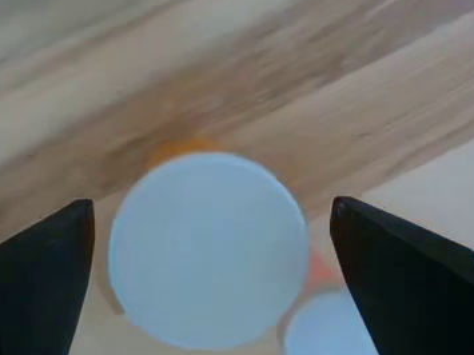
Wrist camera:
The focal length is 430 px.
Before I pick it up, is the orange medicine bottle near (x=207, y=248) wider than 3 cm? yes
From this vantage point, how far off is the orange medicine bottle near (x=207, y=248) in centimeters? about 9.4 cm
